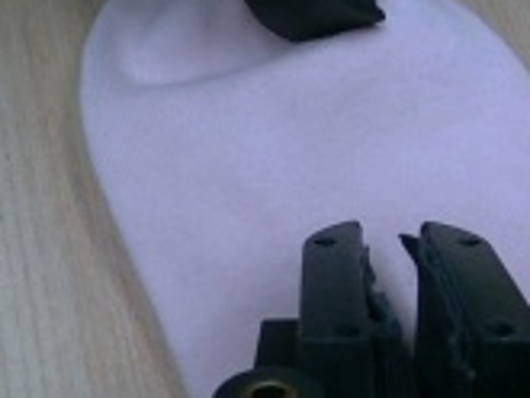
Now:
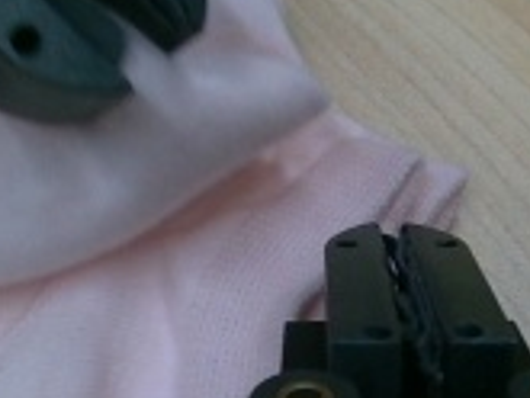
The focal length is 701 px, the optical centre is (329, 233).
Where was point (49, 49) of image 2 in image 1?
moved
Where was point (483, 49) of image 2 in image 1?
out of view
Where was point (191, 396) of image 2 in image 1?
out of view
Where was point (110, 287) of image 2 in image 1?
hidden
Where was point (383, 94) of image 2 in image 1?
out of view
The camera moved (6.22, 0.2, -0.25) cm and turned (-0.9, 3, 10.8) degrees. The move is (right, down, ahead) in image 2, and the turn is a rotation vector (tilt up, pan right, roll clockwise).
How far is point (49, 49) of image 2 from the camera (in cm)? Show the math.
Same point in image 1: it moved, so can't triangulate
Estimated depth ~ 7.2 cm
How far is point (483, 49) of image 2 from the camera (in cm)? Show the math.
Same point in image 1: out of view, so can't triangulate
Estimated depth ~ 14.7 cm
